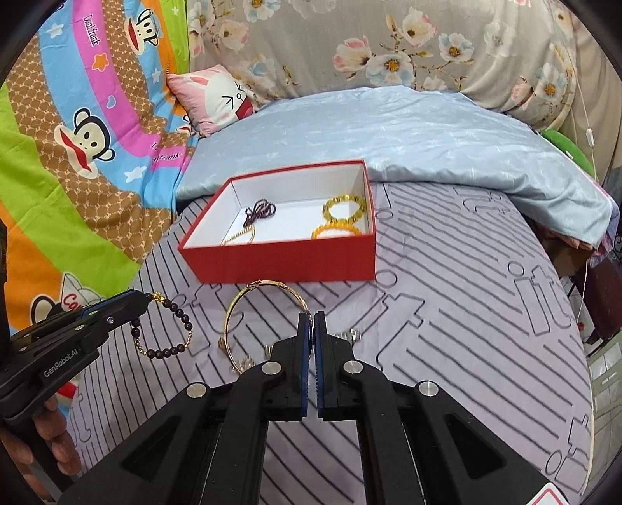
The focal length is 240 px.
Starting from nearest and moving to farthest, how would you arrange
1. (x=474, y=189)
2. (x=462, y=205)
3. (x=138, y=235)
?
(x=462, y=205), (x=474, y=189), (x=138, y=235)

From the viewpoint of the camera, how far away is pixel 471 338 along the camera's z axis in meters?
0.18

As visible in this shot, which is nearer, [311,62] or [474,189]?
[474,189]

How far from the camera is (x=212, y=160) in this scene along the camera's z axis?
55.5cm

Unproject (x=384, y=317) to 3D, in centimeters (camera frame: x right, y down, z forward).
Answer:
(7.1, 5.5, 22.4)

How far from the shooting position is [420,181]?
0.38m

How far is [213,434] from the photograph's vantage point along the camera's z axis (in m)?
0.06

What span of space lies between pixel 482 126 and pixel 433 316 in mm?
724

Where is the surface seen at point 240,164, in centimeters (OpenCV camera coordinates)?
(-15.6, -21.3, 48.3)

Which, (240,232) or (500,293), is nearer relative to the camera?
(500,293)

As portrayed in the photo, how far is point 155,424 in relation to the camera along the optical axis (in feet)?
0.15

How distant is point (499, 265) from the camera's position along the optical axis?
23.0cm

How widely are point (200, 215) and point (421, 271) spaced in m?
0.29

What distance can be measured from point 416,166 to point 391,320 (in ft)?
0.94

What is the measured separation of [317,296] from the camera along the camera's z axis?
25.6 cm

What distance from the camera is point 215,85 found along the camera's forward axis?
29.25 inches

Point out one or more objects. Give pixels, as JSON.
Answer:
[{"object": "dark bead bracelet", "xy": [166, 329]}, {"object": "small silver chain", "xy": [242, 361]}, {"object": "thin gold bangle", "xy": [249, 310]}]

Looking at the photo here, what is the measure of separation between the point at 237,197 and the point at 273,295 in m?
0.22
